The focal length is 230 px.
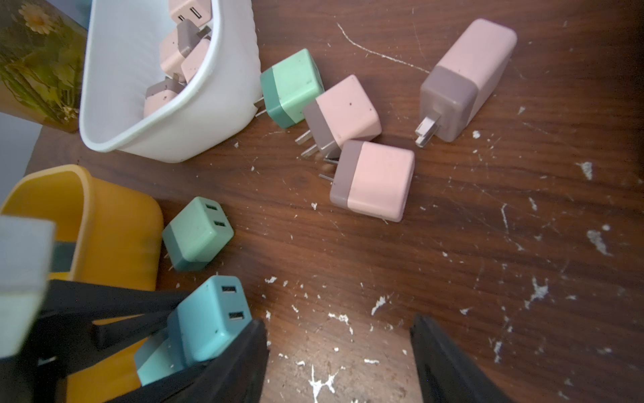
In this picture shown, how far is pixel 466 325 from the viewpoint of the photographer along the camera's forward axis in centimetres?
13.2

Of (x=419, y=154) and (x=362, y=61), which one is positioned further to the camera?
(x=362, y=61)

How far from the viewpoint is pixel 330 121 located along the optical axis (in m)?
0.166

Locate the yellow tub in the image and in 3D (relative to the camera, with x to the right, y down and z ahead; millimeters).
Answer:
[115,223], at (-183, 17, 190)

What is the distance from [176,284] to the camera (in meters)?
0.218

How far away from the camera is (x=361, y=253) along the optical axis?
163 millimetres

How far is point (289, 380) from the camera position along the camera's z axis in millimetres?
160

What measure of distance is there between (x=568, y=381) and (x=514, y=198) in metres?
0.090

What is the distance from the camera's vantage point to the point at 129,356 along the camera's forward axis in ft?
0.648

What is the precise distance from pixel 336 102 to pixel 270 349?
179 millimetres

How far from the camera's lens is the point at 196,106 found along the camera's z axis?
6.75 inches

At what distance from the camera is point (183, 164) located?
0.256 m

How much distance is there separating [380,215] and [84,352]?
20.2 cm

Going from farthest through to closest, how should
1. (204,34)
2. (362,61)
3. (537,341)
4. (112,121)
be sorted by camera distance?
(204,34)
(112,121)
(362,61)
(537,341)

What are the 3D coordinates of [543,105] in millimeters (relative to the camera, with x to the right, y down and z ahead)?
(136, -58, 144)

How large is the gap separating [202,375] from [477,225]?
6.05 inches

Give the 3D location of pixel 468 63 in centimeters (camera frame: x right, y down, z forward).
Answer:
(7.6, -7.2, 12.6)

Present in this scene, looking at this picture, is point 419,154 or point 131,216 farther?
point 131,216
